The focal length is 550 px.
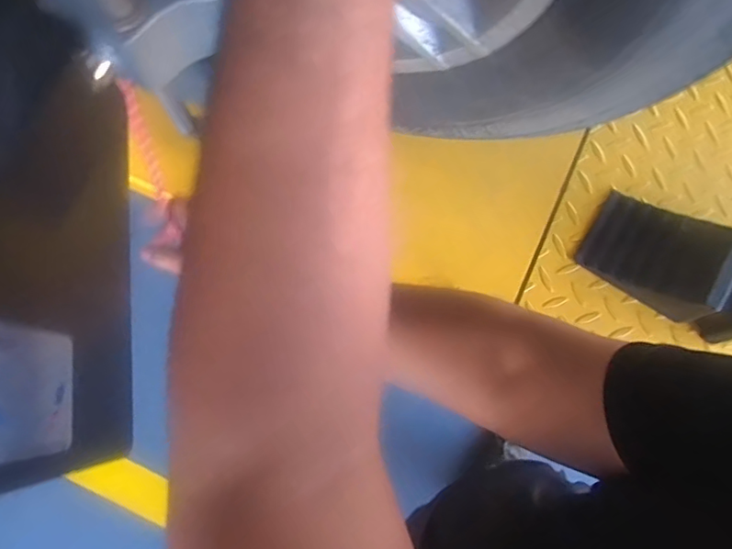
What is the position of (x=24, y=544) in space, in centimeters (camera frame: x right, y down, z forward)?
(-102.6, 81.3, 166.8)

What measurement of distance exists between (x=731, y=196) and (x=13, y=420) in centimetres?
69.6

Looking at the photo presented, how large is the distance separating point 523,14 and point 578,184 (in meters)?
0.296

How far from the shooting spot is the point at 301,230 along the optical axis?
0.188 m

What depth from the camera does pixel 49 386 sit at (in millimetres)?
278

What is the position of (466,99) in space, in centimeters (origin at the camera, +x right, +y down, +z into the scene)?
(8.5, -14.8, 45.9)

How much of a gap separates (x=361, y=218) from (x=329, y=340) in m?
0.046

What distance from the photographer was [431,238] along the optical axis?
590 mm

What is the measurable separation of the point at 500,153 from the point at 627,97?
0.255 meters

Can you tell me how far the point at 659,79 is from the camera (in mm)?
348

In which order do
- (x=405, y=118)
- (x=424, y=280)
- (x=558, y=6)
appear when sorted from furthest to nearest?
(x=424, y=280), (x=405, y=118), (x=558, y=6)

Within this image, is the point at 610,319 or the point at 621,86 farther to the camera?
the point at 610,319

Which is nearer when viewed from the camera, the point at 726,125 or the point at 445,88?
the point at 445,88

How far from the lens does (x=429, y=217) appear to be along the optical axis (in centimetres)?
59.1

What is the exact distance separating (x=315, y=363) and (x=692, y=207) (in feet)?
1.908

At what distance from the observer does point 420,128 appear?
0.531 metres

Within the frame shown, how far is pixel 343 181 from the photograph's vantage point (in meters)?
0.192

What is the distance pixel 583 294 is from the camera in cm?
58.2

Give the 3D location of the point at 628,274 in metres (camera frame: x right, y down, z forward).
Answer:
(0.271, 0.000, 0.556)

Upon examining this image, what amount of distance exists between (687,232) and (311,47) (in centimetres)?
50.3

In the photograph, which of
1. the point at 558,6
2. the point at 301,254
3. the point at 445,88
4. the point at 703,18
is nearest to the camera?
the point at 301,254

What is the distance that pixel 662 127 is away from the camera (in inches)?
24.57

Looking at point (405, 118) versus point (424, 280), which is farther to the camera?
point (424, 280)
